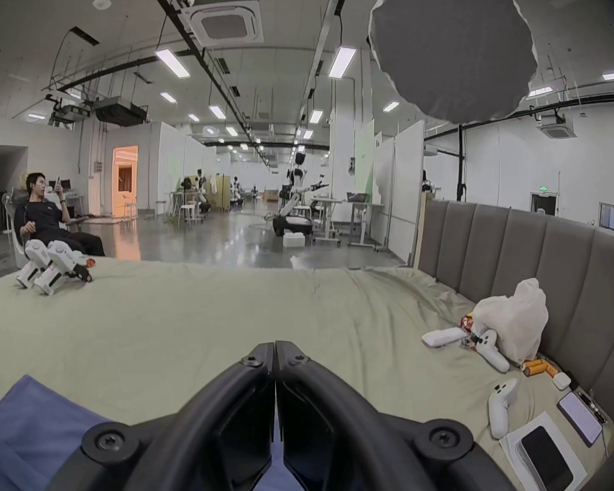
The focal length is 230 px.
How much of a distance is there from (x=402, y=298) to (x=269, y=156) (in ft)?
22.655

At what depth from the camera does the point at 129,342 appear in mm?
394

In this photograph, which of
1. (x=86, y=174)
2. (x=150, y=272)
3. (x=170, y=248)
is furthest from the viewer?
(x=86, y=174)

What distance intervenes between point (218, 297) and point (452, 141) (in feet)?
29.989

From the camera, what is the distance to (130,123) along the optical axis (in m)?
5.022

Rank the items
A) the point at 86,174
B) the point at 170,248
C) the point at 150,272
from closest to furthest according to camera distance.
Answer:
the point at 150,272 → the point at 170,248 → the point at 86,174

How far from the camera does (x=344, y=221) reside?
522.0cm

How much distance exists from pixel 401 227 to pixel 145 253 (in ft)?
11.646

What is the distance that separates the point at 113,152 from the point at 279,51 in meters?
5.681

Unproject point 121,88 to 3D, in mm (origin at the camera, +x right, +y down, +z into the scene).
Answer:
(-5027, -4457, 4131)

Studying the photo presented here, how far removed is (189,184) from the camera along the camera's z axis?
547.1cm

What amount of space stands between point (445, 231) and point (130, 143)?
779.4 centimetres

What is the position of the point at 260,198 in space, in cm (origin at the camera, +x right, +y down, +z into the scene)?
(-137.7, -138.9, 677.0)

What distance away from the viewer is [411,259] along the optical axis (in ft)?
8.472

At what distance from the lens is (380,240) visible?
148.98 inches

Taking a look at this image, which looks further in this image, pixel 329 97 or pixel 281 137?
pixel 281 137

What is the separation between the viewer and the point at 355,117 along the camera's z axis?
5453mm

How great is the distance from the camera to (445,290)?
80.5 centimetres

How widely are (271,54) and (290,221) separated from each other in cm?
481.9

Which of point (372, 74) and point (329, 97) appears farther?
point (329, 97)

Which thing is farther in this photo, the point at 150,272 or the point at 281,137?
the point at 281,137

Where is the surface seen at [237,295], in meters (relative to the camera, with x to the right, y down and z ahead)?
(-0.220, 0.162, 0.722)

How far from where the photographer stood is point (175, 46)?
9.910 ft
